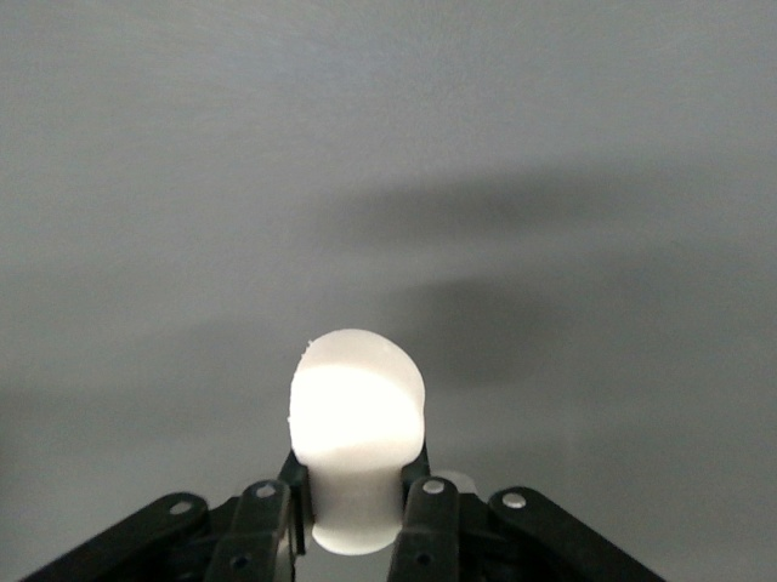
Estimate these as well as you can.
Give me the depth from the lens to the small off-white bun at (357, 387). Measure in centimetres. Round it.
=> The depth is 13 cm.
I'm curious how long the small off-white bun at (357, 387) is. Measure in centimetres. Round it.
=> About 7 cm, I think.
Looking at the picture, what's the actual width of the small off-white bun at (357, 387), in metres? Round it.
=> The small off-white bun at (357, 387): about 0.04 m.
